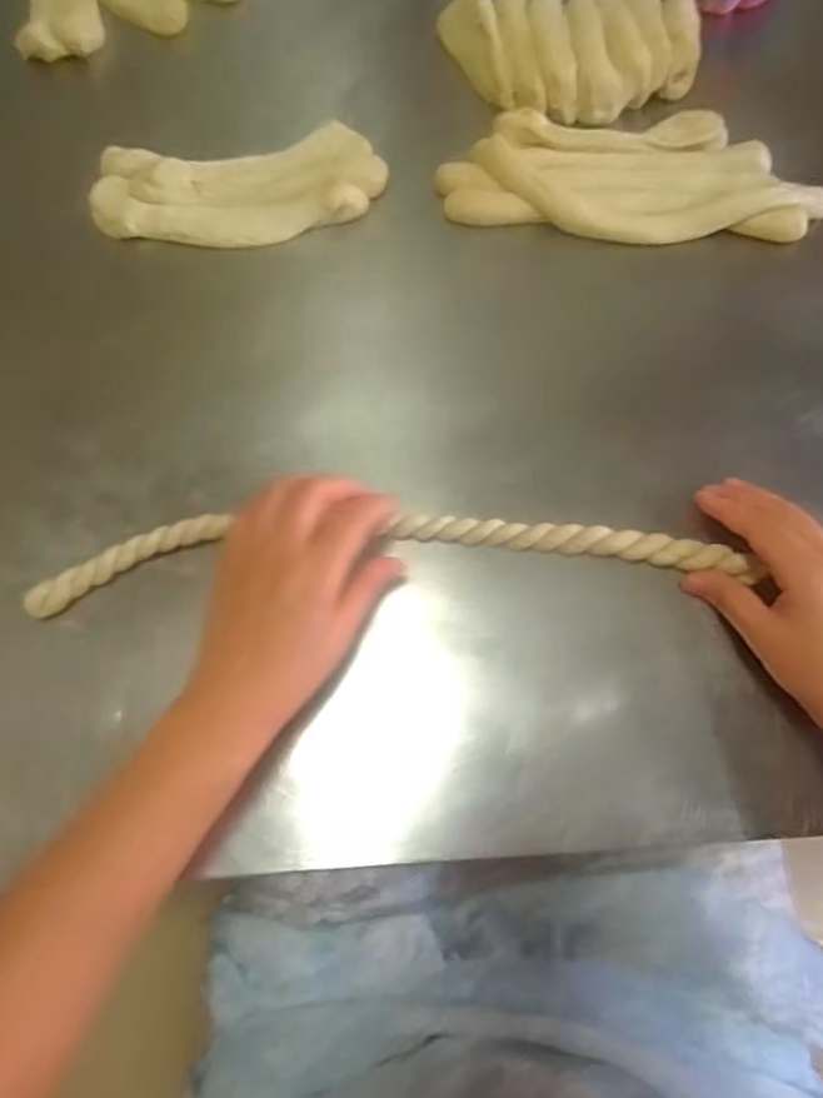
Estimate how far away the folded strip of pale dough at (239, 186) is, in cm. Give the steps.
Endpoints: (89, 207), (388, 173)
Real size: about 21.7 cm
Size in pixels = sqrt((388 - 89)^2 + (207 - 173)^2) = 301 px
Focal length: about 730 px
Depth = focal length * real size / size in pixels = 730 * 21.7 / 301 = 52.6 cm
